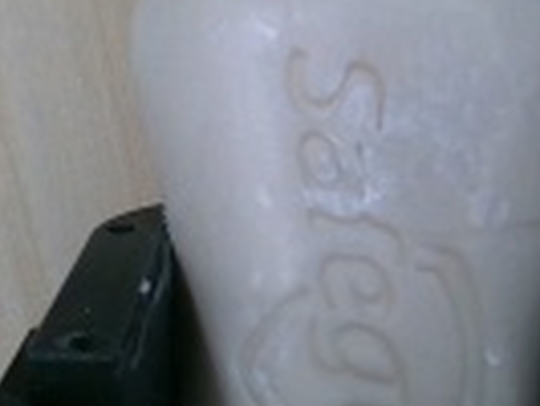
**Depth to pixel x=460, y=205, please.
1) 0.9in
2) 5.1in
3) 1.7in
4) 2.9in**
4

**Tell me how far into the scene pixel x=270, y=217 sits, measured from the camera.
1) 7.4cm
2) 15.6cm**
1

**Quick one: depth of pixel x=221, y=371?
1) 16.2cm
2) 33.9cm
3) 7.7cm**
3

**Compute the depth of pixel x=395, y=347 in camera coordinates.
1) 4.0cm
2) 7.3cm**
2

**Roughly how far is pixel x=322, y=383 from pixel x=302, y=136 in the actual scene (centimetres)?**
2.0cm

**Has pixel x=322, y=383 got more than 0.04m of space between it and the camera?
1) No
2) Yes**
2

